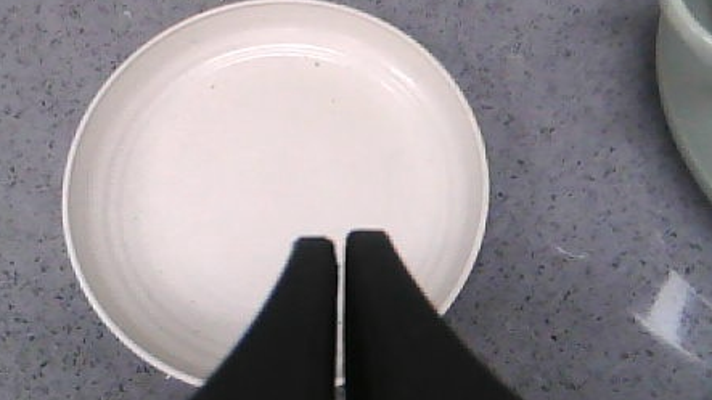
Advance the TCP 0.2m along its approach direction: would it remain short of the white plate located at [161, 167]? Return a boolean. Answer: True
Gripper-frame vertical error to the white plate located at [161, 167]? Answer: Down 0.107m
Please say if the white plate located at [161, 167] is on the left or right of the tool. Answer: Left
